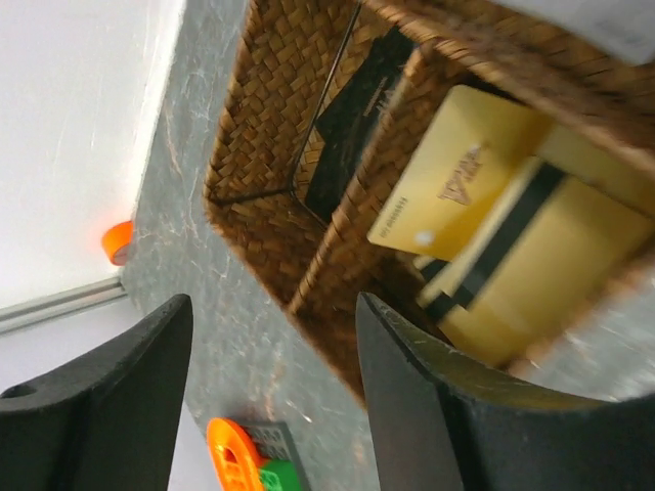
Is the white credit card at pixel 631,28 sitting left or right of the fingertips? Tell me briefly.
Right, as far as I can tell.
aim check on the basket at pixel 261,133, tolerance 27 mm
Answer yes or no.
No.
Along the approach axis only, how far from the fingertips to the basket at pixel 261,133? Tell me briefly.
That'd be 144 mm.
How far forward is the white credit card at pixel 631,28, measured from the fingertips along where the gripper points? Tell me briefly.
83 mm ahead.
